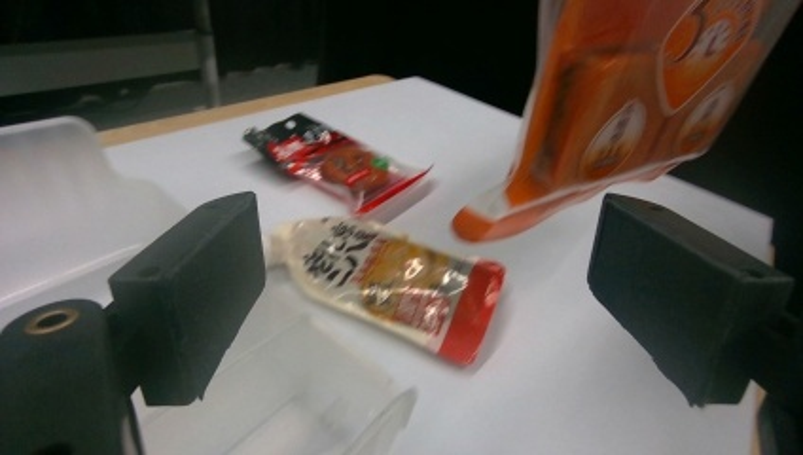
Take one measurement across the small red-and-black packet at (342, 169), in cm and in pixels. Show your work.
Real size ≈ 15.2 cm
Edge pixels: (252, 129), (399, 195)
Apparent size = √((399 − 252)² + (195 − 129)²) = 161 px
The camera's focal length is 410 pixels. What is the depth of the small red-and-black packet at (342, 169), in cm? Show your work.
Depth = focal length × real size ÷ apparent size = 410 × 15.2 ÷ 161 = 38.7 cm
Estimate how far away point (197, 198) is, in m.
0.333
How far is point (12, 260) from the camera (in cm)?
22.4
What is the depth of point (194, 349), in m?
0.070
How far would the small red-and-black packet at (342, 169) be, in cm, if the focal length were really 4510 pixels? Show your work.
Depth = focal length × real size ÷ apparent size = 4510 × 15.2 ÷ 161 = 425.8 cm
